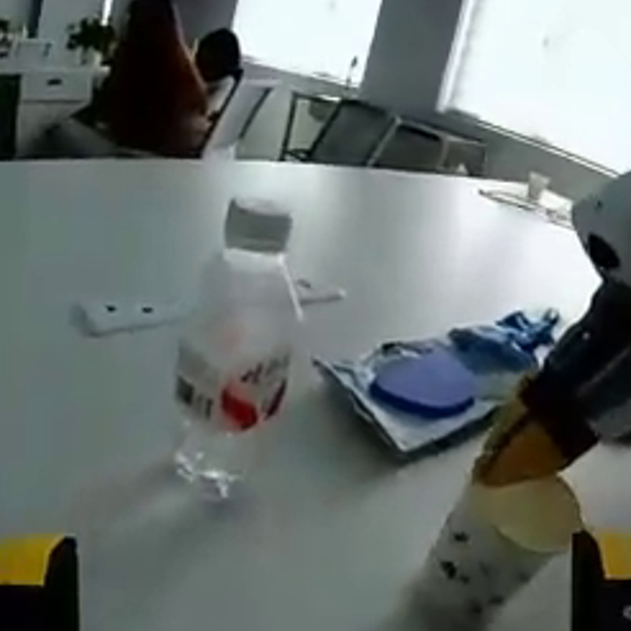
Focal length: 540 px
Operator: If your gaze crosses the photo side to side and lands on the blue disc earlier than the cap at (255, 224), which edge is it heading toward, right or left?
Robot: Left.
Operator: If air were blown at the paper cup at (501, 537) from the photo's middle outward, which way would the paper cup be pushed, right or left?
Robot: Right.
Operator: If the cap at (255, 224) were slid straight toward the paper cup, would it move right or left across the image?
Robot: Right.
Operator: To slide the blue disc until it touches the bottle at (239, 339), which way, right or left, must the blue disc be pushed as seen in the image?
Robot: Left.
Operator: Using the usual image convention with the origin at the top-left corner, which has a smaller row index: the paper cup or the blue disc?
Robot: The blue disc.
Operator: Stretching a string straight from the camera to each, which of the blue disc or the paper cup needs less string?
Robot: The paper cup.
